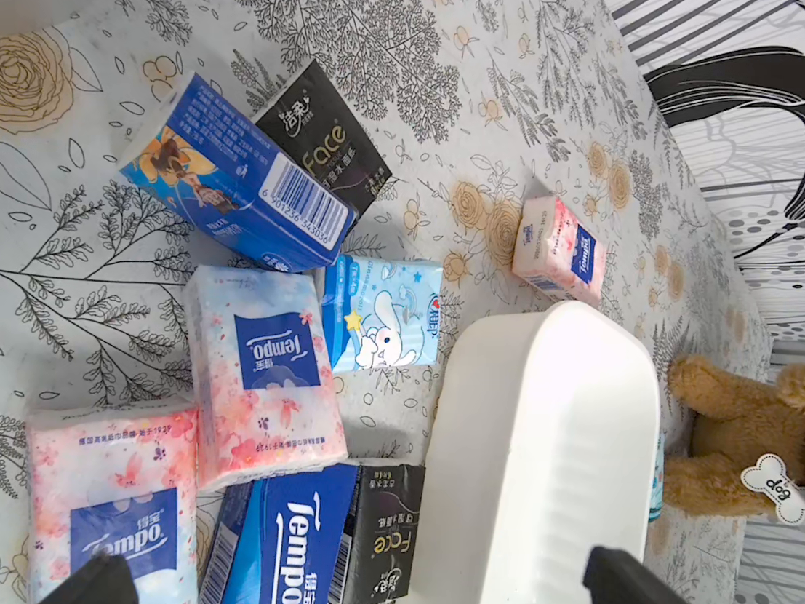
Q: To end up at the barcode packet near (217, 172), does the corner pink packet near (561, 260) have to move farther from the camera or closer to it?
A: closer
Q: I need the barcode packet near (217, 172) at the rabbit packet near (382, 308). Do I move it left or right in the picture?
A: right
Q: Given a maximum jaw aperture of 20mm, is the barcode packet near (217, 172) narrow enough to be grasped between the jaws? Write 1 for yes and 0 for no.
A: 0
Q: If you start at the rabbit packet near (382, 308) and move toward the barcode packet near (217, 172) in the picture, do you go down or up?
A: up
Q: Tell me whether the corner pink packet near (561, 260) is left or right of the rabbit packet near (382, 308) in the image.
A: right
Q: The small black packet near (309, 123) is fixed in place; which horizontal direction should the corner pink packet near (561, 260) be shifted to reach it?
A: left
